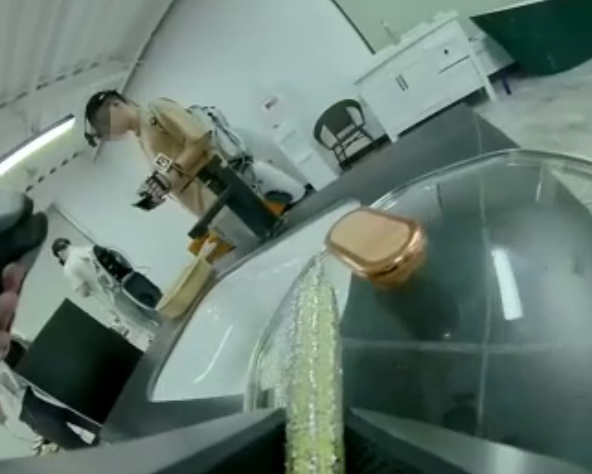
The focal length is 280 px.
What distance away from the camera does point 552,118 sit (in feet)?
4.137

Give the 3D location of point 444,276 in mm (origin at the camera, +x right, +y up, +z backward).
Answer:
(102, -26, -173)

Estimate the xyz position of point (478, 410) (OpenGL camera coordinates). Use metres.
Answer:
(0.087, -0.081, -0.099)

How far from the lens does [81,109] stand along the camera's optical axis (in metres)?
3.101

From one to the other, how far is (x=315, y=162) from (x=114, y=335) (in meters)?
2.540

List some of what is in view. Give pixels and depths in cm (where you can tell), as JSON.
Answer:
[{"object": "knob", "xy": [375, 247], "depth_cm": 12.5}, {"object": "glass", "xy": [570, 305]}]

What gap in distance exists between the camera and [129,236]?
4.312 meters

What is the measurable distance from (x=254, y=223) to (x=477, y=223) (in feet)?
1.332

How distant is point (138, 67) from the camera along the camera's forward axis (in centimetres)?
310.3

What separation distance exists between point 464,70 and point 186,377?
268.3cm

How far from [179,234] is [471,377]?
4.367m

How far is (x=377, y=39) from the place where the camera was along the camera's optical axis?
95.67 inches

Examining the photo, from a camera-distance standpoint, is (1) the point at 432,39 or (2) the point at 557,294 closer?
(2) the point at 557,294

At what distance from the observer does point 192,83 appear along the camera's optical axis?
312.9cm

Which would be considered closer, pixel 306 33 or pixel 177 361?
pixel 177 361

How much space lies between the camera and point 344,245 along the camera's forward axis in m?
0.146

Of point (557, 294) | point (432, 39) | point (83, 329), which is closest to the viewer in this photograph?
point (557, 294)

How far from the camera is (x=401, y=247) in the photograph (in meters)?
0.112
